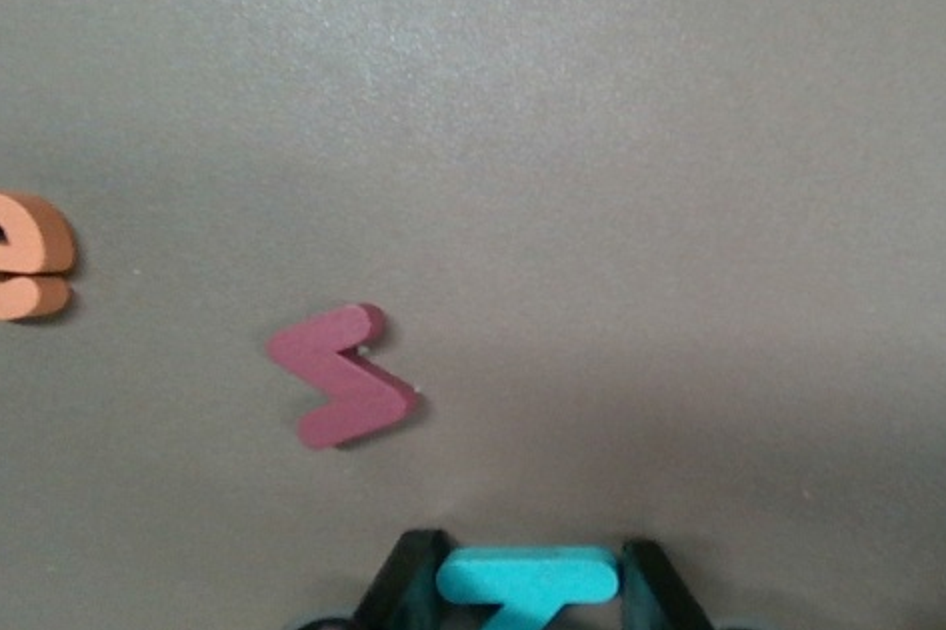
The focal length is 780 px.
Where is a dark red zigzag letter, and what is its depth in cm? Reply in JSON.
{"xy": [345, 379], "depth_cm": 14.7}
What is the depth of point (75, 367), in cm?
15.9
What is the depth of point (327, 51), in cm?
15.1
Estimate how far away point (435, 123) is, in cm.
15.1
